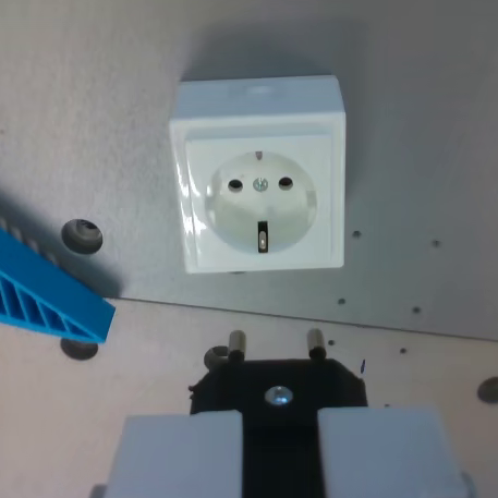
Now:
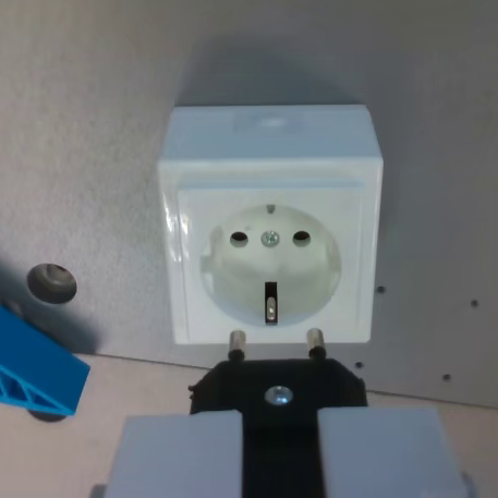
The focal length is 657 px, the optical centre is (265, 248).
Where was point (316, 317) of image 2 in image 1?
[299, 244]
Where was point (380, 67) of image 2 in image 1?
[346, 44]
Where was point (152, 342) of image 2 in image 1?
[166, 285]
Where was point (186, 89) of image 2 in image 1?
[190, 68]
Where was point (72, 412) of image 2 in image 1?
[103, 340]
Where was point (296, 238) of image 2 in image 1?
[281, 183]
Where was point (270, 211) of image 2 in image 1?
[259, 158]
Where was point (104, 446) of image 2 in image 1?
[127, 380]
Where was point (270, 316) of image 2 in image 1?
[262, 246]
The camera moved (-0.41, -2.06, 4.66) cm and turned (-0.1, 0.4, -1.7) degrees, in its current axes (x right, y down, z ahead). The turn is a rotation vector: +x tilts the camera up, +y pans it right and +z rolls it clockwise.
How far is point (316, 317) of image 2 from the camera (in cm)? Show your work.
In image 1: (299, 244)
Lens distortion: small
With the camera's turn undone = (299, 244) rotated by (0.1, -0.4, 1.7) degrees = (295, 244)
Disparity in y = 244 − 317 = -73 px
Pixels from centre = 244 − 248 = -4 px
Depth = (focal length × move down − pixels from centre × move ahead) / disparity = (657 × (-2.06) − (-4) × 4.66) / (-73) = (-1353.42 − (-18.64)) / (-73) = -1334.78 / (-73) = 18.3 cm
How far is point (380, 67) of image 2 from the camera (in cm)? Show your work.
In image 1: (346, 44)
Lens distortion: small
With the camera's turn undone = (346, 44) rotated by (0.1, -0.4, 1.7) degrees = (347, 45)
Disparity in x = 347 − 380 = -33 px
Pixels from centre = 347 − 265 = 82 px
Depth = (focal length × move right − pixels from centre × move ahead) / disparity = (657 × (-0.41) − 82 × 4.66) / (-33) = (-269.37 − 382.12) / (-33) = -651.49 / (-33) = 19.7 cm
